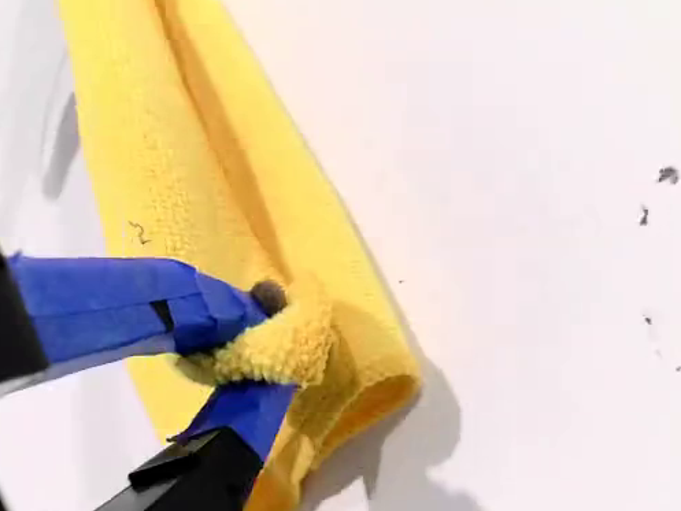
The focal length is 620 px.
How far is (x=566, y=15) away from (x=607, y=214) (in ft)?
0.17

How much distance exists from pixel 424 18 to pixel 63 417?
0.798 ft

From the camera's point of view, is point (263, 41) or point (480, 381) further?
point (263, 41)

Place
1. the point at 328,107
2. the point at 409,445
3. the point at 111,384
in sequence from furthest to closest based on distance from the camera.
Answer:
the point at 111,384 > the point at 328,107 > the point at 409,445

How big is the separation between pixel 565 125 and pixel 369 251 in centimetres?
6.3

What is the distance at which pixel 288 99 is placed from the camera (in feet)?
0.73

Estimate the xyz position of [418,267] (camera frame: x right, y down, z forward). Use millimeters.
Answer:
(21, 3, 165)

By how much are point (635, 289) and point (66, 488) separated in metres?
0.26

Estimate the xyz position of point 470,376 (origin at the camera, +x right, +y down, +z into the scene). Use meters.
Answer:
(0.031, 0.029, 0.145)

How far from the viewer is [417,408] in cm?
15.4

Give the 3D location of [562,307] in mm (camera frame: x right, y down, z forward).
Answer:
(48, 11, 134)

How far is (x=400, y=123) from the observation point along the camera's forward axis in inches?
7.16

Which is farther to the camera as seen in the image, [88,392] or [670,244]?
[88,392]

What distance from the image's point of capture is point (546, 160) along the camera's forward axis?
0.475 ft

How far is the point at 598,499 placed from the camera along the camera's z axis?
119 millimetres

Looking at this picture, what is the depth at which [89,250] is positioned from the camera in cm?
34.8

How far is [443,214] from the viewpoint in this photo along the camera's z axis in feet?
0.54

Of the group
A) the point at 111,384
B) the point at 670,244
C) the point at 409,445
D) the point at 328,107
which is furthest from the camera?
the point at 111,384

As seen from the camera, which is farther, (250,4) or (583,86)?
(250,4)

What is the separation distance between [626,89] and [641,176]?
20 millimetres

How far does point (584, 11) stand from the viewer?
14.7 centimetres

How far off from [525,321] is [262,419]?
0.07 m

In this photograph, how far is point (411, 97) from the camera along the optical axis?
0.18 metres
